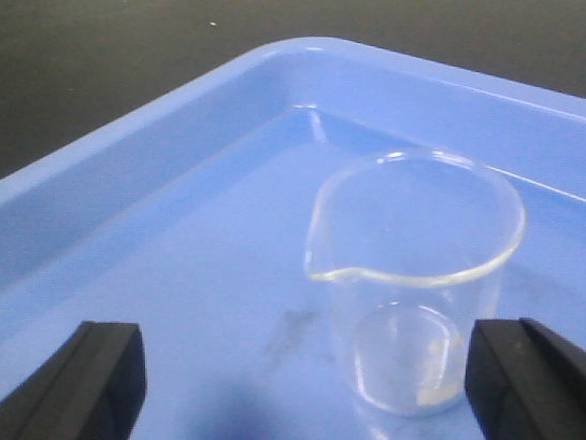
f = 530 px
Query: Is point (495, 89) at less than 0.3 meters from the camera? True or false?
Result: true
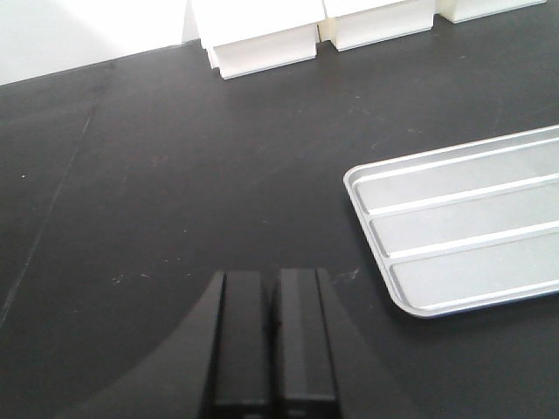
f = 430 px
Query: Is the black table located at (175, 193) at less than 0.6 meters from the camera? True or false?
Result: true
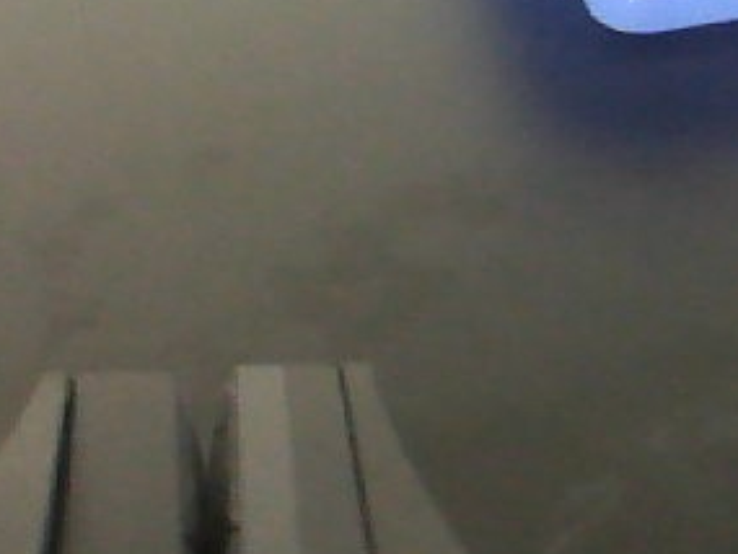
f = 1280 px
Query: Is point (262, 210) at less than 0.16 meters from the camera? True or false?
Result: false
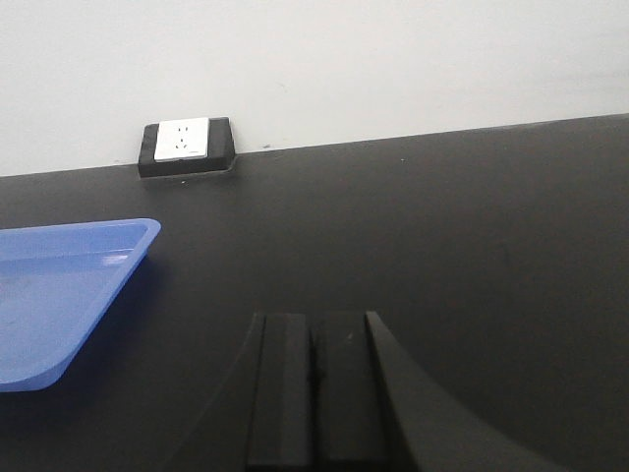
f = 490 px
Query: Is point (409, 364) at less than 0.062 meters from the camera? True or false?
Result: false
